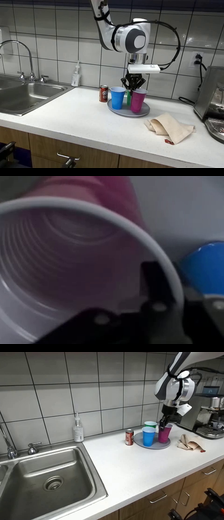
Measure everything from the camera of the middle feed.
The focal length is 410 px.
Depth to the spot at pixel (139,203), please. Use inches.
10.7 in
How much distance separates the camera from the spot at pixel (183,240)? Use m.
0.285 m
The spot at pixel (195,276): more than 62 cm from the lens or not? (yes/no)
no
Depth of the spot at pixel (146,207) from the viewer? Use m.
0.272 m
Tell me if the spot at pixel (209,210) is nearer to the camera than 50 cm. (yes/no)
yes
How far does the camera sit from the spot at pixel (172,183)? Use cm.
26.4 cm
